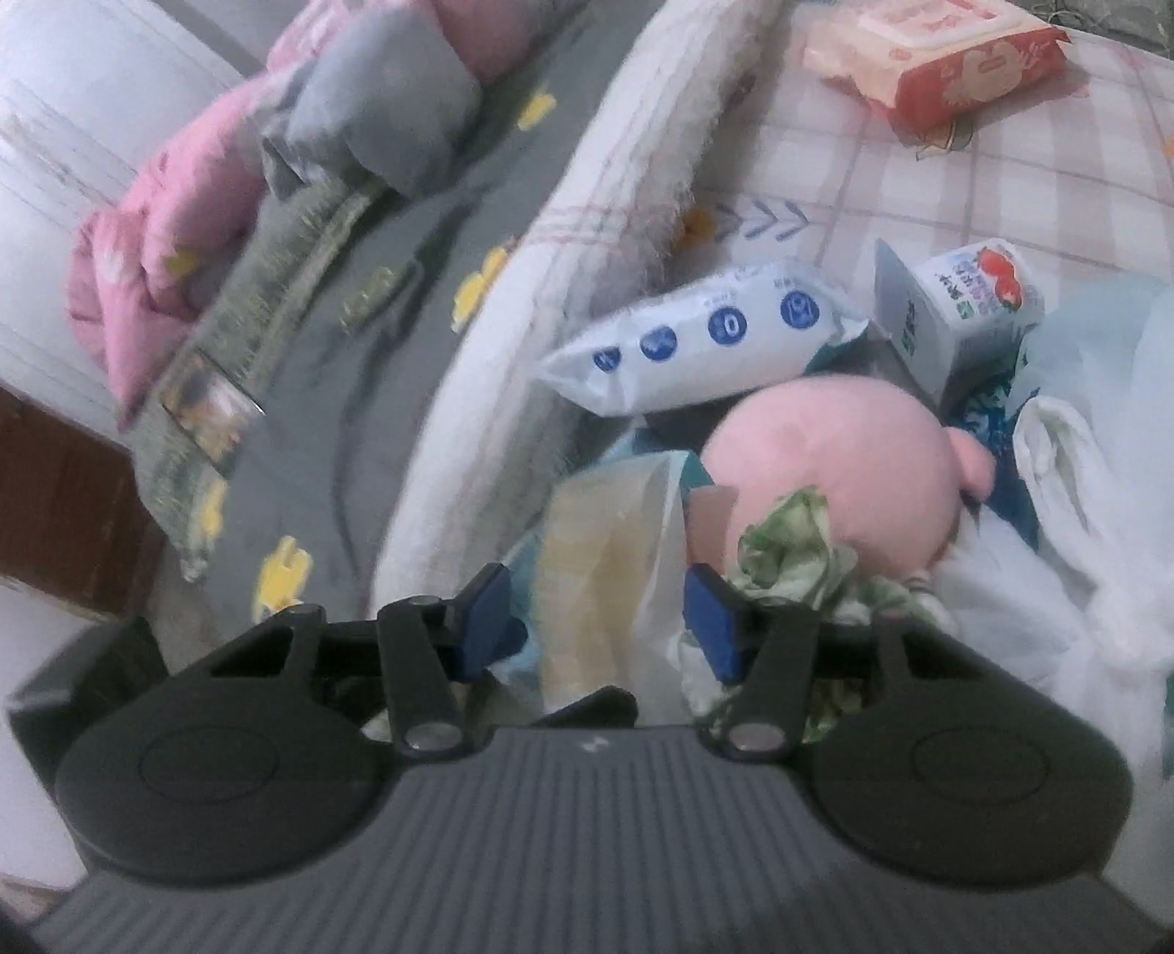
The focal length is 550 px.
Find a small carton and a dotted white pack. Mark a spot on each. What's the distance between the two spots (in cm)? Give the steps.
Small carton: at (962, 309), depth ≈ 17.4 cm
Dotted white pack: at (705, 335), depth ≈ 19.2 cm
Gap in the image plane ≈ 10.3 cm
Depth gap = 19.2 - 17.4 = 1.8 cm
Distance = sqrt(gap in the image plane^2 + depth gap^2) = sqrt(10.3^2 + 1.8^2) = 10.5 cm
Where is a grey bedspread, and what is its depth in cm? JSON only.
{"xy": [353, 309], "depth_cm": 42.7}
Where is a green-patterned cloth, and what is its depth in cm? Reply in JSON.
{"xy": [793, 544], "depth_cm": 12.7}
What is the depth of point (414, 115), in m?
0.424
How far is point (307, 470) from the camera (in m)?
0.341
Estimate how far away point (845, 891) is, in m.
0.033
